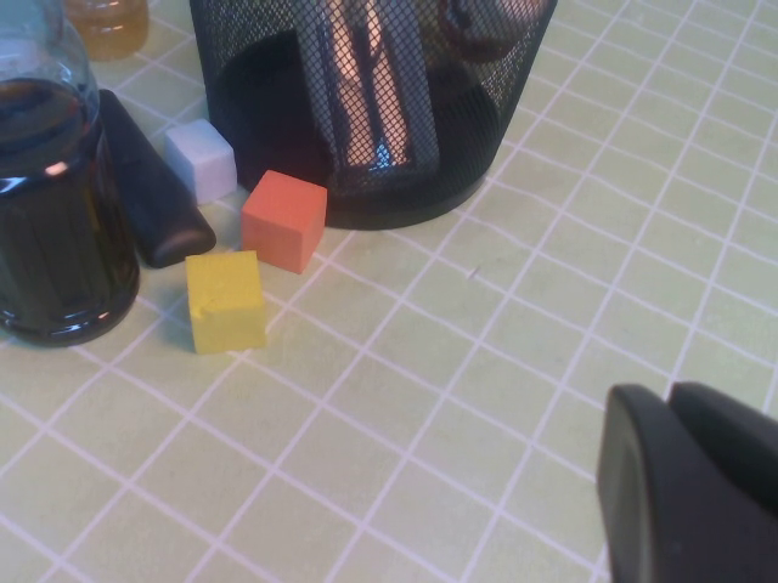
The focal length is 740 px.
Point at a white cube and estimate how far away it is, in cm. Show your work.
Pixel: (201, 157)
Endpoints: (185, 125), (220, 197)
Size in pixels = √((220 - 185)² + (197 - 125)²) = 80 px
Real size ≈ 4.5 cm
Depth = focal length · real size / size in pixels = 740 · 4.5 / 80 = 41.6 cm
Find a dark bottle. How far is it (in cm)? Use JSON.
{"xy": [68, 264], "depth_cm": 32.9}
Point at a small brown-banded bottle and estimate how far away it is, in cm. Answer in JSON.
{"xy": [112, 27], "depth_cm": 49.5}
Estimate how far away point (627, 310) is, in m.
0.428
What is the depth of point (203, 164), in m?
0.415
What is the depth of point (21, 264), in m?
0.318
